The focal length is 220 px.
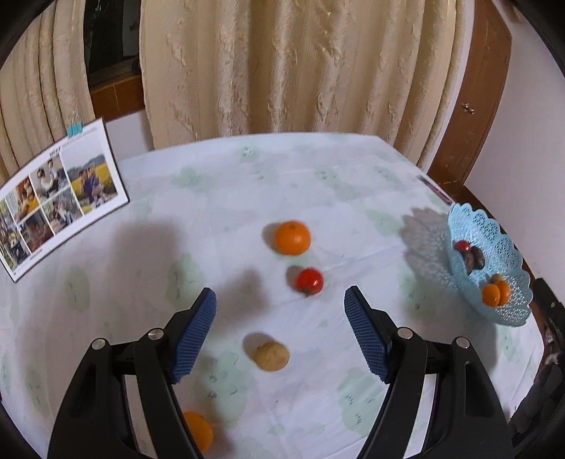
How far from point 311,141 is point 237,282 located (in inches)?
13.35

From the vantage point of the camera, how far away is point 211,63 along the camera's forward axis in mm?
378

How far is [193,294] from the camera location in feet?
0.640

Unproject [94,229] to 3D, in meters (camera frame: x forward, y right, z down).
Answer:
(0.232, -0.274, -0.005)

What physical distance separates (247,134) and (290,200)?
1.552 feet

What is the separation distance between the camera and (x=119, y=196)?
0.847ft

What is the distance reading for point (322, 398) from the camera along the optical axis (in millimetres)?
139

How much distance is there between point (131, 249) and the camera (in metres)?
0.220

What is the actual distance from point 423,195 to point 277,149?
0.298m

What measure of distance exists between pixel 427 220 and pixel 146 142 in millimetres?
754

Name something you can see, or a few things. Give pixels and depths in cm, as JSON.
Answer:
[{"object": "pale round fruit", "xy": [271, 356], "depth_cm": 14.4}, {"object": "red tomato", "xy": [309, 281], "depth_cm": 19.5}]

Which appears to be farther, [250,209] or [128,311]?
[250,209]

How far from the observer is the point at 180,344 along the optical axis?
6.7 centimetres

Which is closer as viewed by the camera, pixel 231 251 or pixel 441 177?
pixel 231 251

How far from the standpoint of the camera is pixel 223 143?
36.9 centimetres

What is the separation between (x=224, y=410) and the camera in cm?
12.6

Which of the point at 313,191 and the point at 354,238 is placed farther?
the point at 313,191

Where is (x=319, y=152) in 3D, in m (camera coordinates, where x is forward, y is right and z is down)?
(0.399, 0.077, -0.156)
